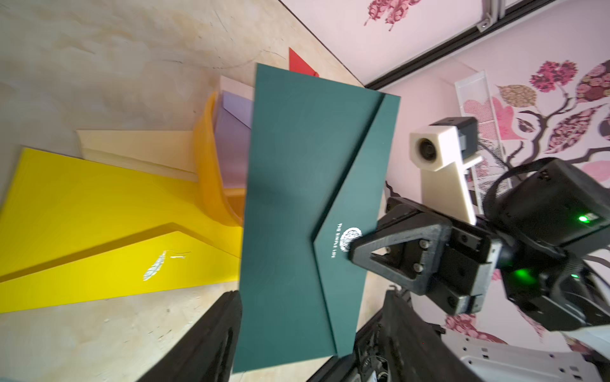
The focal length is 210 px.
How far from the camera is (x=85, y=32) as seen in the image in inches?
8.16

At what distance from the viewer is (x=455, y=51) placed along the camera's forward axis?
749 millimetres

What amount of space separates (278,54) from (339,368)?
1.928 feet

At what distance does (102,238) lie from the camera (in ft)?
0.616

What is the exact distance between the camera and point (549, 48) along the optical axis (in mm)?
606

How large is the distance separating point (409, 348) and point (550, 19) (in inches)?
38.78

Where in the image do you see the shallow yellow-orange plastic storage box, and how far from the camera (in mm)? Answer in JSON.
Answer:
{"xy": [208, 172], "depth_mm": 228}

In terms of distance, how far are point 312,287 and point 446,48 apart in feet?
3.023

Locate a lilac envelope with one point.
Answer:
(233, 142)

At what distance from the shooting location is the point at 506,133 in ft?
2.115

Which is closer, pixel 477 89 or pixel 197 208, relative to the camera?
pixel 197 208

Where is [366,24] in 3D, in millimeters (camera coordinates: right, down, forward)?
(180, -452, 648)

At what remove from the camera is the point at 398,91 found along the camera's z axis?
33.74 inches

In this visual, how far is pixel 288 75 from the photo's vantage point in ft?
0.442

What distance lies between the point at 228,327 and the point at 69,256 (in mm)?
181

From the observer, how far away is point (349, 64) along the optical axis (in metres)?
0.781

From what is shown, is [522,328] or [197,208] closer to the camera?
[197,208]

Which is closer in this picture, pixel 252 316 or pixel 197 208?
pixel 252 316

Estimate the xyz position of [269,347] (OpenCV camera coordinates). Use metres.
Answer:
(-0.032, 0.128, 0.178)
